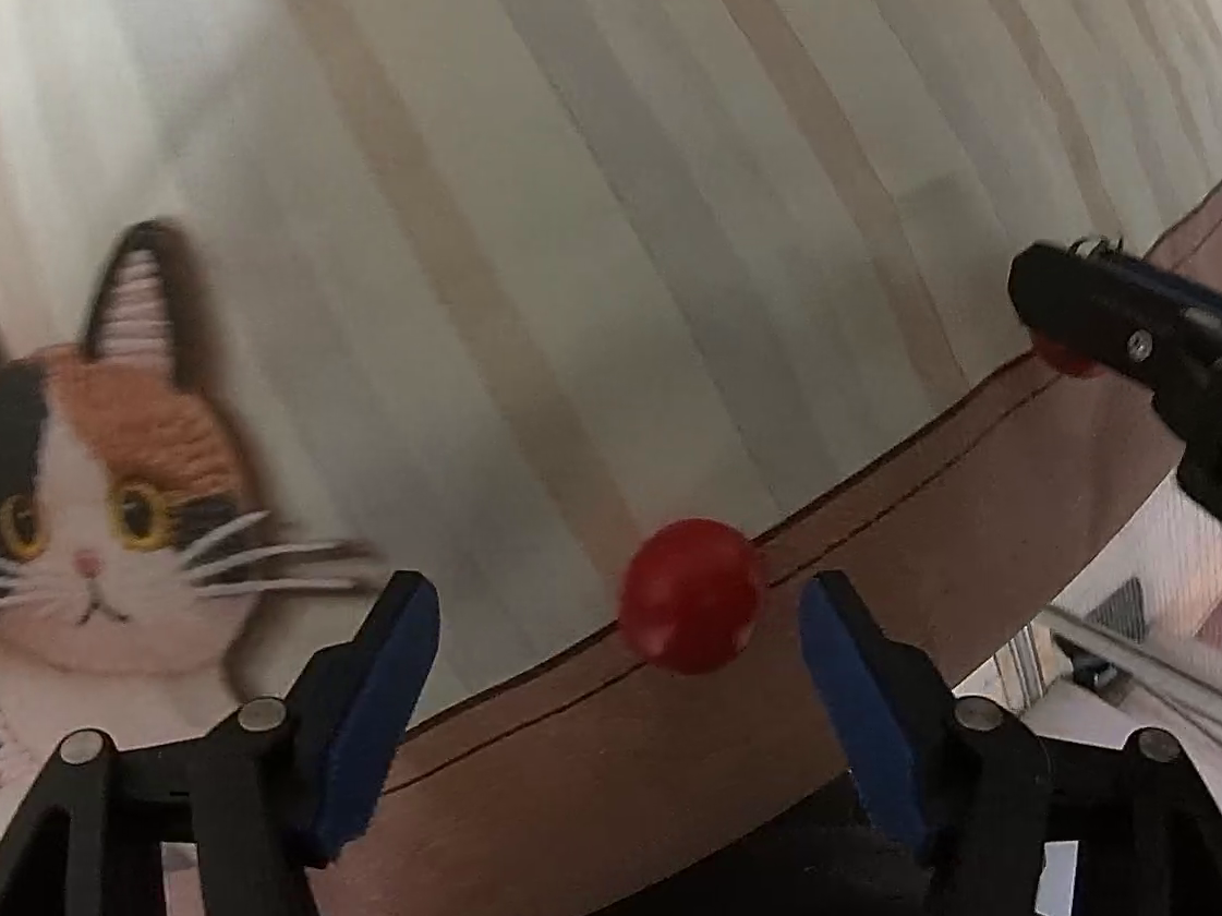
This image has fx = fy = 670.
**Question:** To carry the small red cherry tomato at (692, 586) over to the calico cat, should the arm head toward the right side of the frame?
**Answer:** no

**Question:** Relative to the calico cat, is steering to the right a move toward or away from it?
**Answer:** away from

